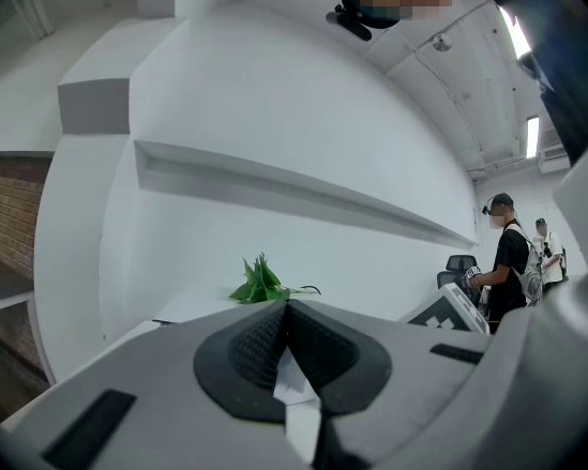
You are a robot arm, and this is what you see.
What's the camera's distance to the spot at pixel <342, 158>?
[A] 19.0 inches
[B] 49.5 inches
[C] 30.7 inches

[C] 30.7 inches

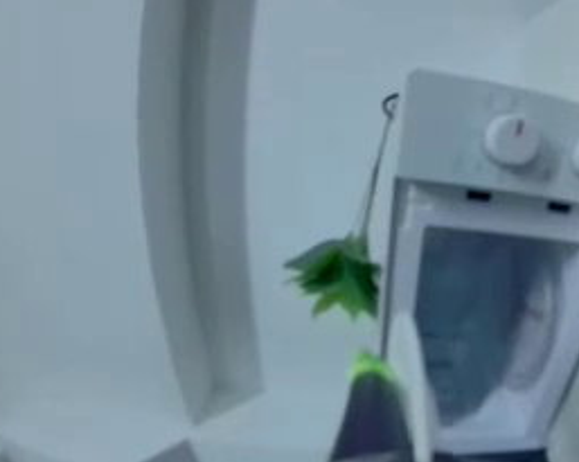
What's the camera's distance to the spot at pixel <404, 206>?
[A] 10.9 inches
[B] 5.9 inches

[A] 10.9 inches

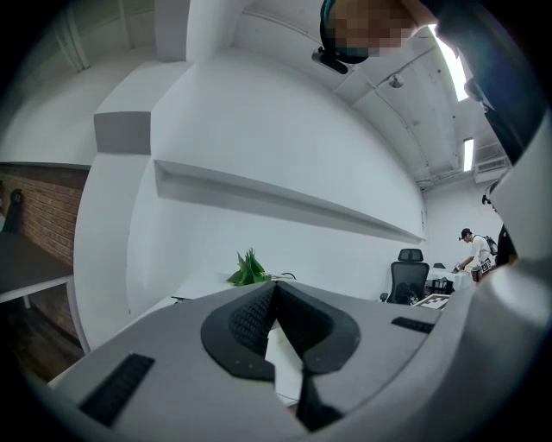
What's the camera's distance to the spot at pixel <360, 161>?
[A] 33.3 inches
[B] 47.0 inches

[B] 47.0 inches

